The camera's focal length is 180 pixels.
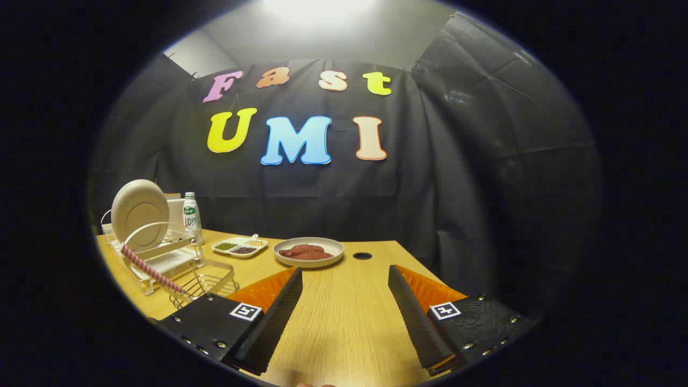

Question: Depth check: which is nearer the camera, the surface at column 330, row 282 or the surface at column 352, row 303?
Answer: the surface at column 352, row 303

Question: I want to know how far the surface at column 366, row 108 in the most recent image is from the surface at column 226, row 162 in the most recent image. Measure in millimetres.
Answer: approximately 836 millimeters

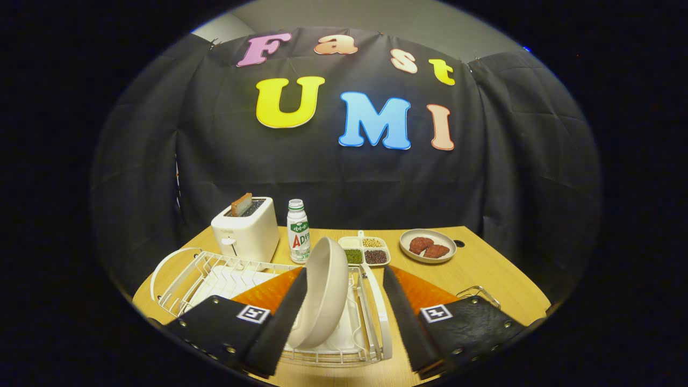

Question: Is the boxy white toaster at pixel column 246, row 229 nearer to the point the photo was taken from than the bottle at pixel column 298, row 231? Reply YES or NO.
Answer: YES

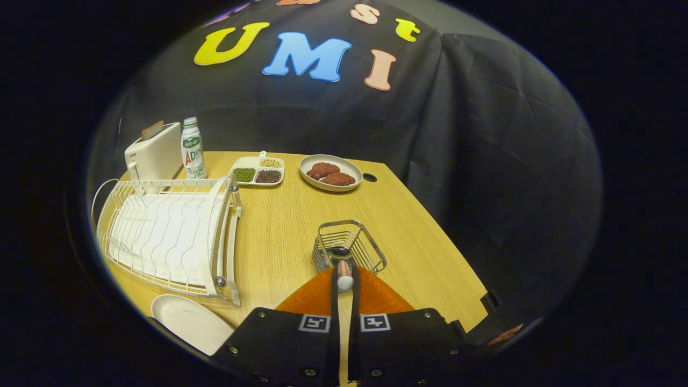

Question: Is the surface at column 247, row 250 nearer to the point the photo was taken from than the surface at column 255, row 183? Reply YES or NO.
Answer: YES

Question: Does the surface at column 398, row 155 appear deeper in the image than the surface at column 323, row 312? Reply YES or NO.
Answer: YES

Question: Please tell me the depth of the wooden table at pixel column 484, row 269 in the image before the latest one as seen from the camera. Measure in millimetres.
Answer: approximately 402 millimeters

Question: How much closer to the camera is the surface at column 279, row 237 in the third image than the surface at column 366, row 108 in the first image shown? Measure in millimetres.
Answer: 532 millimeters

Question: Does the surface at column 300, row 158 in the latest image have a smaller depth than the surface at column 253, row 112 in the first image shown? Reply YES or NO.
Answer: YES

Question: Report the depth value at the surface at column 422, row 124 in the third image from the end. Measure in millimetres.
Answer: approximately 864 millimeters

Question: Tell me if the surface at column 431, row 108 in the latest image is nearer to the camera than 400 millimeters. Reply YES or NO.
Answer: NO

